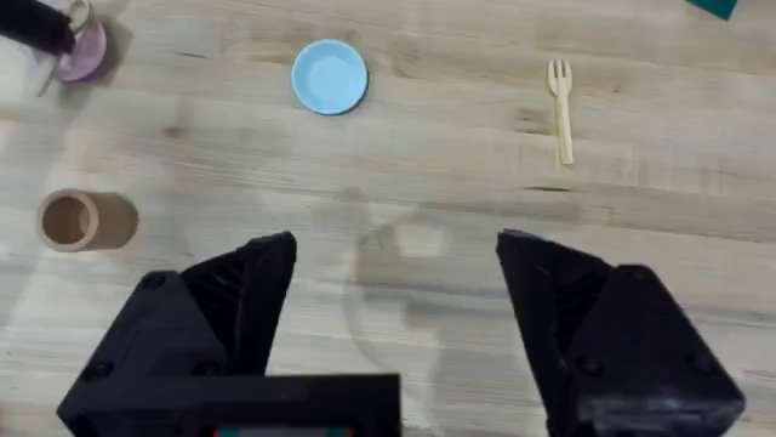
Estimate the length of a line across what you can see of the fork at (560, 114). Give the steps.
True size ≈ 11.5 cm
Edges: (559, 58), (561, 164)
Size in the image = sqrt((561 - 559)^2 + (164 - 58)^2) = 106 px
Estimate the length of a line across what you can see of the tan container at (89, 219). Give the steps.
True size ≈ 5.5 cm
Edges: (88, 191), (88, 250)
Size in the image = 250 - 191 = 59 px
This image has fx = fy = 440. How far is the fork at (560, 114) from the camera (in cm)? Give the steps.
Distance from the camera = focal length * true size / size in the image = 440 * 11.5 / 106 = 47.7 cm
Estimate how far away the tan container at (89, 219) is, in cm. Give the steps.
Distance from the camera = focal length * true size / size in the image = 440 * 5.5 / 59 = 41.0 cm
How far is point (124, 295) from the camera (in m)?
0.46
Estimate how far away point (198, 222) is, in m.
0.47
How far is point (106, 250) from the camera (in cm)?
46.1
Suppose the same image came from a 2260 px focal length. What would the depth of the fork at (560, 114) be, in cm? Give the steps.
Distance from the camera = focal length * true size / size in the image = 2260 * 11.5 / 106 = 245.2 cm
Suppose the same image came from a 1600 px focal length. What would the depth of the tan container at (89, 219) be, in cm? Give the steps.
Distance from the camera = focal length * true size / size in the image = 1600 * 5.5 / 59 = 149.2 cm
